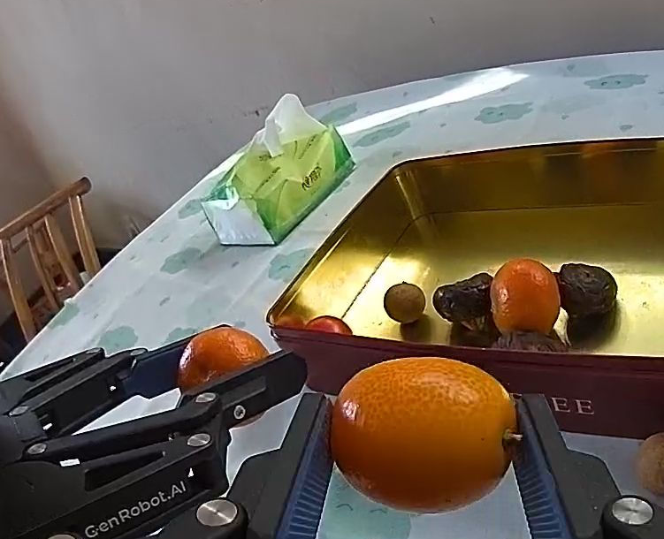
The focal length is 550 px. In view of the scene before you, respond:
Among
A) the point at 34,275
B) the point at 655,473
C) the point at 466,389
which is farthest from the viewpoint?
the point at 34,275

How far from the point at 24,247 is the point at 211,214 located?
1135 millimetres

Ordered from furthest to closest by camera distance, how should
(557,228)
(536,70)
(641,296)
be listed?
(536,70)
(557,228)
(641,296)

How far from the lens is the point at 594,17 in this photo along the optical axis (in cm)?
62.0

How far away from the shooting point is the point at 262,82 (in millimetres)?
1123

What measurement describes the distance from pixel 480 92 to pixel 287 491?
591 mm

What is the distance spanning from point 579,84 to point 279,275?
0.365 meters

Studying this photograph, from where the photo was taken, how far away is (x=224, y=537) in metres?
0.076

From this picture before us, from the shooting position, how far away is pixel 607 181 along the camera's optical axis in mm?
313

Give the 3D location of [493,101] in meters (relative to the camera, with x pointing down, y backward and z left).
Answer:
(-0.186, -0.559, -0.173)

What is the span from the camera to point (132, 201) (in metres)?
1.986

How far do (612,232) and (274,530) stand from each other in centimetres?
29.7

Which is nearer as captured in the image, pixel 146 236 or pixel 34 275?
pixel 146 236

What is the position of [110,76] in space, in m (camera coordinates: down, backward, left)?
(-0.581, -1.507, 0.701)

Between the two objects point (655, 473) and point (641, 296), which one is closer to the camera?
point (655, 473)

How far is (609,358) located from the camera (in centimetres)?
17.7

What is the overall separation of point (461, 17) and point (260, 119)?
582 millimetres

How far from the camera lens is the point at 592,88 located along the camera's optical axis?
1.596 feet

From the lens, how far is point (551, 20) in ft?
2.180

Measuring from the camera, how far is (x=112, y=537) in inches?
5.13

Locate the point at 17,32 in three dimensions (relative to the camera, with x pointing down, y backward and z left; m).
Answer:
(-0.926, -1.774, 1.304)

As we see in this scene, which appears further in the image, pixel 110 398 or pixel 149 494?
pixel 110 398

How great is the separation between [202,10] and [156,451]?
1156mm
